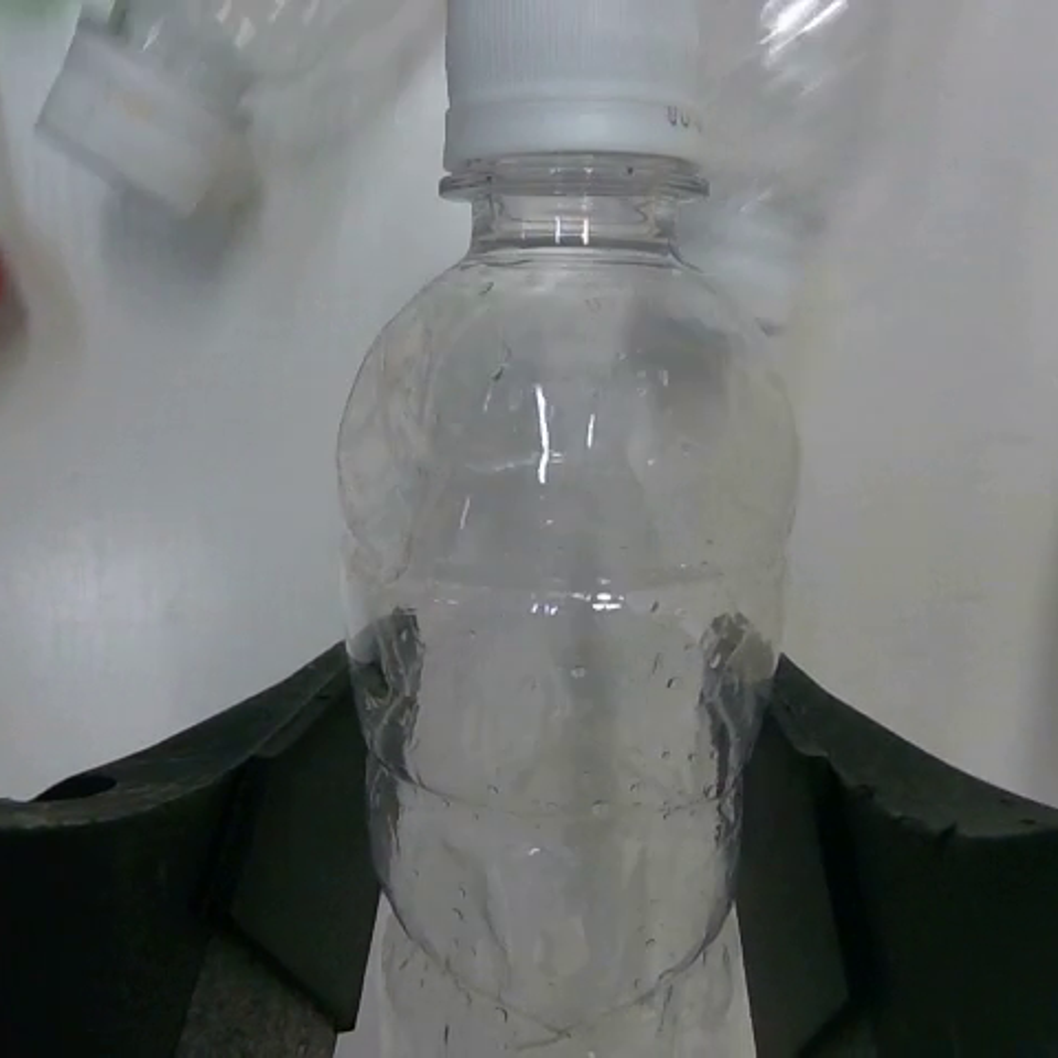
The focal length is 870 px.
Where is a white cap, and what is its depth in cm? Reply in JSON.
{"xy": [547, 76], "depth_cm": 8.8}
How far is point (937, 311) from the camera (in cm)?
23.3
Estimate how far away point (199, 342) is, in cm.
20.6
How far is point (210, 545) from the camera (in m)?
0.215
